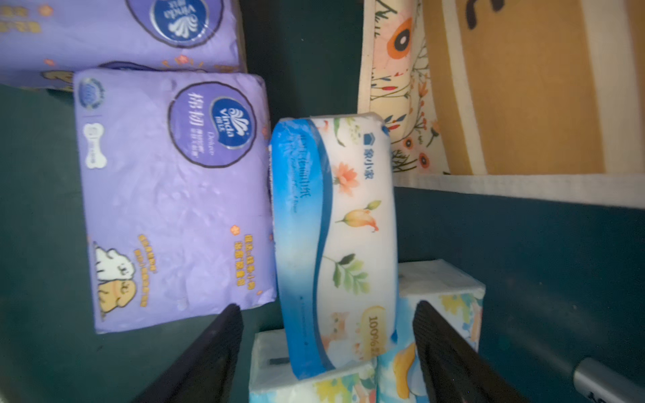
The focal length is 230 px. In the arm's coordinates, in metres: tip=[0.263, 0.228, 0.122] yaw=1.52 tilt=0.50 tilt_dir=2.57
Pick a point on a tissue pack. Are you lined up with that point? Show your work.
Tissue pack: at (335, 244)
Going straight down, the gripper lands at: (310, 295)
Offset right in the picture ~ 0.014 m
Offset up in the picture ~ 0.026 m
Picture right, in the arm's axes = (cos(yaw), sin(yaw)) = (cos(1.52), sin(1.52)) = (0.051, 0.999)
Picture up, in the arm's axes = (-sin(yaw), cos(yaw)) = (-0.999, 0.051)
Move = offset right * picture right + offset up * picture up = 0.014 * (0.051, 0.999) + 0.026 * (-0.999, 0.051) = (-0.025, 0.015) m
Goal = tip + move = (0.263, 0.228) + (-0.025, 0.015) = (0.238, 0.243) m
Length of the move = sqrt((-0.025)**2 + 0.015**2) = 0.029 m
Lined up (within 0.02 m)? 0.029 >= 0.02, so no
